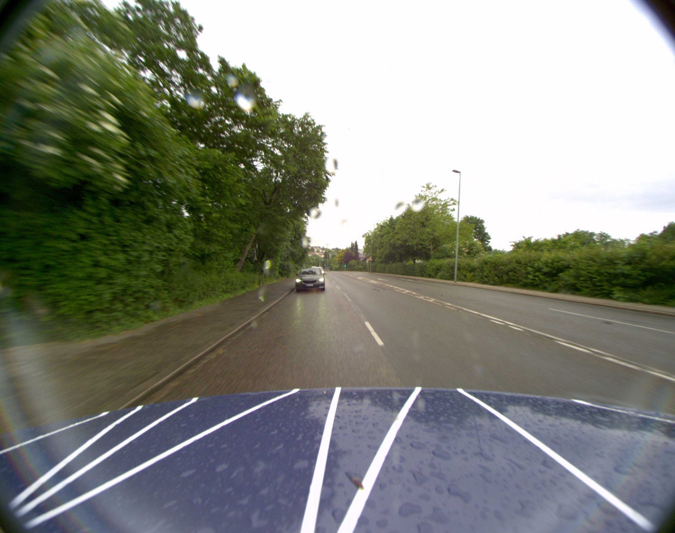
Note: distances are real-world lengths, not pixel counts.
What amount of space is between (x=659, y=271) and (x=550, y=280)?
4.87 meters

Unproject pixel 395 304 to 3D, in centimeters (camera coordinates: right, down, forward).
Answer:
(239, 149, 1002)

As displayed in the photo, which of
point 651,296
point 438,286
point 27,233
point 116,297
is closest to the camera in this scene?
point 27,233

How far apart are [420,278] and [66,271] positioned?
30468 mm

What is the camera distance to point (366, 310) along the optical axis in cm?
893

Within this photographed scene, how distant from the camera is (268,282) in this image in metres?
18.3

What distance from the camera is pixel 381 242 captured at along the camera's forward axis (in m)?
54.4

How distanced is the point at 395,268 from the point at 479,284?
2371 centimetres

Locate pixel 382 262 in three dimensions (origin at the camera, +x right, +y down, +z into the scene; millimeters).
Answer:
(10736, -1629, 58441)

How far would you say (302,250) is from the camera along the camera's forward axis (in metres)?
36.9

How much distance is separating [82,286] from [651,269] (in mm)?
18079

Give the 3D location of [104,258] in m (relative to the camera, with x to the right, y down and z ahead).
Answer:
(-4.41, -0.20, 4.46)

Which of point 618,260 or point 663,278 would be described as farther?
point 618,260

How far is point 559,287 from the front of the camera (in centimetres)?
1353

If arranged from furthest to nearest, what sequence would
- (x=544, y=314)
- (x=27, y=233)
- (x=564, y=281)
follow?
(x=564, y=281)
(x=544, y=314)
(x=27, y=233)

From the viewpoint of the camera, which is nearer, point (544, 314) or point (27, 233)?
point (27, 233)

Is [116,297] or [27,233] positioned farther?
[116,297]

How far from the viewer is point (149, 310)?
589cm

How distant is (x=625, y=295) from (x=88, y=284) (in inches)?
717

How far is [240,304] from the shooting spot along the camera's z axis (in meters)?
9.67

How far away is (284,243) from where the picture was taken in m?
21.7

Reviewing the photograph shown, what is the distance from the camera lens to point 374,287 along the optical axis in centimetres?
1788

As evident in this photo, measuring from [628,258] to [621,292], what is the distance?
160 cm
